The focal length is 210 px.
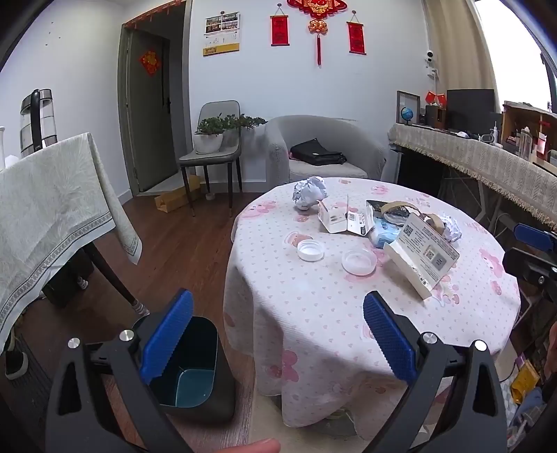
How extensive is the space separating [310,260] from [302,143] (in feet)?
4.730

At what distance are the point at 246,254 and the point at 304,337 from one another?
12.4 cm

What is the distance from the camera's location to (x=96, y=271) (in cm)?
93.4

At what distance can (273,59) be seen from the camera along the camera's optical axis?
4.260 feet

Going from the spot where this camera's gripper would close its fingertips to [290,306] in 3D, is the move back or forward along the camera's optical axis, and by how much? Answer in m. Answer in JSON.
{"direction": "forward", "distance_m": 0.050}

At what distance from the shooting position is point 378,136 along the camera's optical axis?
1.548 meters

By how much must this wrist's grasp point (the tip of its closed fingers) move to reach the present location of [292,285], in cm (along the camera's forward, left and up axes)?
(7.4, -1.5, -1.8)

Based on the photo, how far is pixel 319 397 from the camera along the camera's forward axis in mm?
151

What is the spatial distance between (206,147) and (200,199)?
0.557 metres

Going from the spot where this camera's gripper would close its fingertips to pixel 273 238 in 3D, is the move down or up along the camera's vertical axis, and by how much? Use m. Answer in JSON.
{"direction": "up", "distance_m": 0.025}

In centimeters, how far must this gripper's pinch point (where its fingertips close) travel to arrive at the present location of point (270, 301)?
6.3

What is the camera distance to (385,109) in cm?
142.1

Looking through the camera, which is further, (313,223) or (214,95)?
(214,95)

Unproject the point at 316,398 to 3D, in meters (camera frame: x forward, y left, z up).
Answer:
(0.152, -0.037, -0.156)

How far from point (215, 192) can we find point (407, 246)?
1.877 metres

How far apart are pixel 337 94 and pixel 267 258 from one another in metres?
1.694

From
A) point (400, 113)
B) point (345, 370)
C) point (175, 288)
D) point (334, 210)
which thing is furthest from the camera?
point (400, 113)

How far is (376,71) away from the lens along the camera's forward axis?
1.256 m

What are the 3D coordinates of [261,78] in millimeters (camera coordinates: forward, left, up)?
(1390, 120, 1217)

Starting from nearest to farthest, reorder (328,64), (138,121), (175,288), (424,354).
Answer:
(424,354) → (175,288) → (328,64) → (138,121)

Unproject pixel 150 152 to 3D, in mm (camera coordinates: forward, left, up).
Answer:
(2126, 1520, 938)

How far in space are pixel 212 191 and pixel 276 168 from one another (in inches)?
39.03

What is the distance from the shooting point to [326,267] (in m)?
0.226

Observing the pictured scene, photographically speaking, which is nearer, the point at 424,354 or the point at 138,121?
the point at 424,354

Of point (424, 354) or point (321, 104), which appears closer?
point (424, 354)

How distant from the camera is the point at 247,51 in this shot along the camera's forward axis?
126.7cm

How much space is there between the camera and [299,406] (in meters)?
0.165
